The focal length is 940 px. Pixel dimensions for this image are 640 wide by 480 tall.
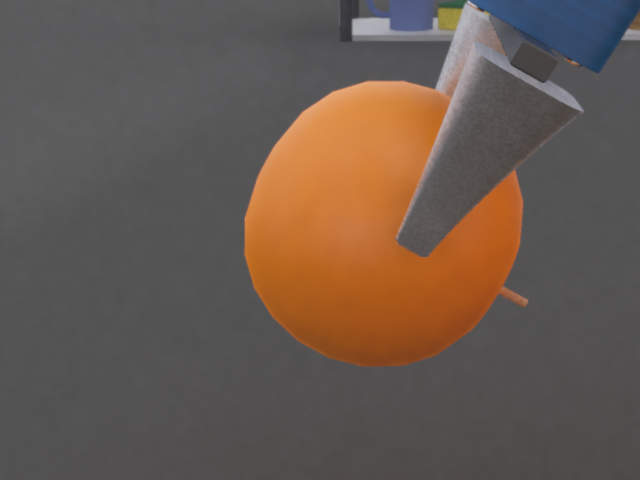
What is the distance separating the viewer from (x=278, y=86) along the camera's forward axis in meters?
1.068

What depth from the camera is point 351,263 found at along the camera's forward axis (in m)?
0.234

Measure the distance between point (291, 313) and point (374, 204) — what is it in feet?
0.133

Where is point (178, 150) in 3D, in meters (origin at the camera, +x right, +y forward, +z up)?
(-0.120, 0.798, 0.076)

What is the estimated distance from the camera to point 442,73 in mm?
300

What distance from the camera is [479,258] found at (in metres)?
0.239

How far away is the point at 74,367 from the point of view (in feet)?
1.397

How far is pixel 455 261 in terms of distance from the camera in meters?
0.236

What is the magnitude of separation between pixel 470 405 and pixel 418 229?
0.184 meters

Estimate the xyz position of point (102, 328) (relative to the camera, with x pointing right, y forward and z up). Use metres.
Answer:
(-0.108, 0.465, -0.044)

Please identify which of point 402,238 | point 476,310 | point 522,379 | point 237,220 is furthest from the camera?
point 237,220

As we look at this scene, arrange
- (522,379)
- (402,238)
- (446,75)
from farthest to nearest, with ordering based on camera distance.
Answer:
(522,379) → (446,75) → (402,238)

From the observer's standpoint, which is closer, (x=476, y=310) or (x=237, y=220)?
(x=476, y=310)

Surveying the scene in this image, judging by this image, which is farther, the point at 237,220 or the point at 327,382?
the point at 237,220

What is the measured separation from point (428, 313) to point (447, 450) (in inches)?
5.27

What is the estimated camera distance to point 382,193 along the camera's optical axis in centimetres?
23.2

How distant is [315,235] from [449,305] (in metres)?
0.039

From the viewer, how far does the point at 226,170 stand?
73.6 cm

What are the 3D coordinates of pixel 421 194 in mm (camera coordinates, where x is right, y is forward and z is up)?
(24, 218, 11)

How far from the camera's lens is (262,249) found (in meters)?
0.250

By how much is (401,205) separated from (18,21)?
5.360 ft

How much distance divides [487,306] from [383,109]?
0.061 metres
